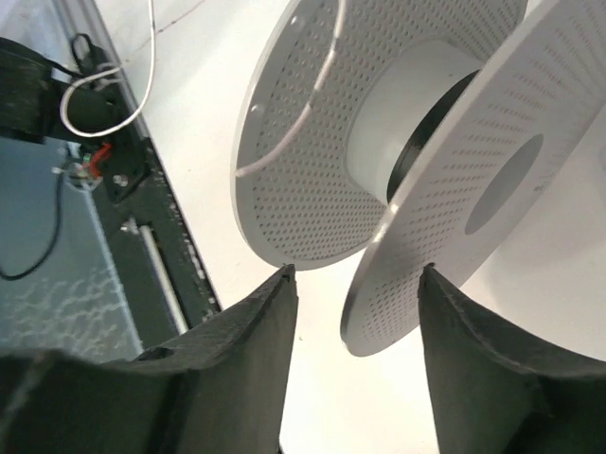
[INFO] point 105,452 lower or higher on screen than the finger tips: Lower.
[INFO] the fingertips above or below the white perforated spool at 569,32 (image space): Below.
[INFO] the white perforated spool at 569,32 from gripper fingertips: 97 mm.
